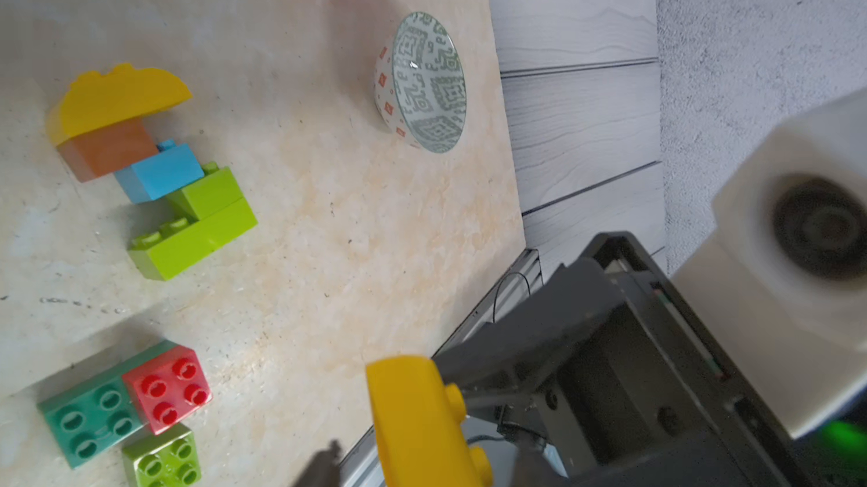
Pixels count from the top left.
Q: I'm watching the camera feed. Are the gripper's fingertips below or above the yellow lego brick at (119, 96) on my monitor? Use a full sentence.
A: In the photo, the gripper's fingertips are below the yellow lego brick at (119, 96).
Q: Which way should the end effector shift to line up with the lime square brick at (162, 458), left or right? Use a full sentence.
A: To line up with the lime square brick at (162, 458), the gripper must shift left.
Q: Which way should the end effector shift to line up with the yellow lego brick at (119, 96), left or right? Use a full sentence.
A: To line up with the yellow lego brick at (119, 96), the gripper must shift left.
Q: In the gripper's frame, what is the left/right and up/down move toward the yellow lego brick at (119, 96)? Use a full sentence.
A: The sideways and vertical offset from the gripper's axis to the yellow lego brick at (119, 96) is 5.7 inches left and 2.4 inches up.
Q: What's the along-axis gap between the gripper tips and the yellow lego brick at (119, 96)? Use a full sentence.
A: The fingertips would come level with the yellow lego brick at (119, 96) after a forward move of 5.4 inches.
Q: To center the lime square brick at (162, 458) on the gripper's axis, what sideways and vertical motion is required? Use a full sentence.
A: In the gripper's own frame, pointing the fingers straight at the lime square brick at (162, 458) calls for a shift of 5.7 inches left and 4.5 inches down.
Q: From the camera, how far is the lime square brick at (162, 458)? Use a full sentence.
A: The distance from the camera to the lime square brick at (162, 458) is 8.7 inches.
